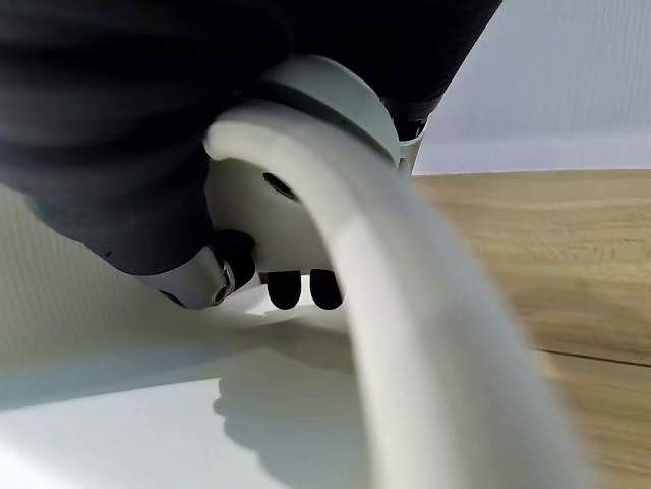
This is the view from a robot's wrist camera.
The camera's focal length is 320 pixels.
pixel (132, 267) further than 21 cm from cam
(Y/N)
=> N
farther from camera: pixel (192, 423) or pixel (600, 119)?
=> That would be pixel (600, 119).
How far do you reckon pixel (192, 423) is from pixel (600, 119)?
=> Estimated: 60.9 cm.
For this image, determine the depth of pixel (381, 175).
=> Its depth is about 7.5 cm.
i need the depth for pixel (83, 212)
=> About 6.6 cm.
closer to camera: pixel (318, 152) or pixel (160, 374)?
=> That's pixel (318, 152).
